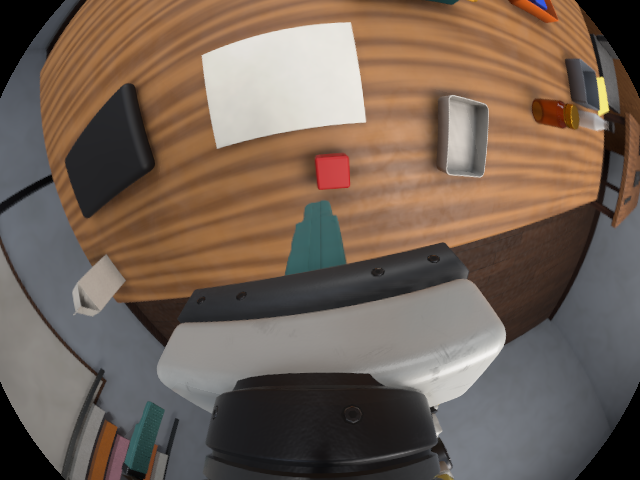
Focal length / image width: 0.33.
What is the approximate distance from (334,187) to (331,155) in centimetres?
4.3

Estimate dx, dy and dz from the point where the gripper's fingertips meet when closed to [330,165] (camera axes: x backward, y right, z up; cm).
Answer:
(-7.0, 1.3, 7.1)

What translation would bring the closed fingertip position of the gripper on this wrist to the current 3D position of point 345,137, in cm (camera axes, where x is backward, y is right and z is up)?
(-8.6, 3.6, 12.1)

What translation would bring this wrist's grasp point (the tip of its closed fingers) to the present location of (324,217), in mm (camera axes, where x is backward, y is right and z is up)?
(41, 3, -7)

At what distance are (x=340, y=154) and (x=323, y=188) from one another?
0.05 meters

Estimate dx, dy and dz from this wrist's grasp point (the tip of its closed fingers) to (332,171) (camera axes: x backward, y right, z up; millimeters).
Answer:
(-74, 16, 65)

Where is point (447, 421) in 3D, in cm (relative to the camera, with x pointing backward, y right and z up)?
(-167.5, 168.5, -239.9)

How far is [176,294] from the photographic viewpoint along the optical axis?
0.43 m

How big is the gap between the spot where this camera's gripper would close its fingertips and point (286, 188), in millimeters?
144

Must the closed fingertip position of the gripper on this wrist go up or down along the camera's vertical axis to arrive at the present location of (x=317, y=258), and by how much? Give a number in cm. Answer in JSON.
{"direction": "down", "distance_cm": 3.2}

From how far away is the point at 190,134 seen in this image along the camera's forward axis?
257 mm

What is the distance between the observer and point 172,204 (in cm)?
31.4

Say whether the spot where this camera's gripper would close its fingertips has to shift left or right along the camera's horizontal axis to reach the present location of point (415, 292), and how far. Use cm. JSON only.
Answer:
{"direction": "right", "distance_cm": 2.8}

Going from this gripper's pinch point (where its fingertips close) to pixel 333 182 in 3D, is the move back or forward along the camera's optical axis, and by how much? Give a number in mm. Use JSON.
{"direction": "forward", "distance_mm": 82}

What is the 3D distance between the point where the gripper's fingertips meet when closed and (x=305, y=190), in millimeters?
137

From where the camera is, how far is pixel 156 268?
389 millimetres

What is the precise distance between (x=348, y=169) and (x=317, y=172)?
0.04m

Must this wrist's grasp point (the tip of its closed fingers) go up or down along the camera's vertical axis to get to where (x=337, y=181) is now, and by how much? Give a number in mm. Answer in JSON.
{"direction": "up", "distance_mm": 53}

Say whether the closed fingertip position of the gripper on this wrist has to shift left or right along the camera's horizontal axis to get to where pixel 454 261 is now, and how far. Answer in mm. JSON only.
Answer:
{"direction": "right", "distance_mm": 46}

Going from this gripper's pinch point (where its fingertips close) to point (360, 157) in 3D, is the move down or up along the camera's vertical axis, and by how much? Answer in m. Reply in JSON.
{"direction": "up", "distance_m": 0.096}
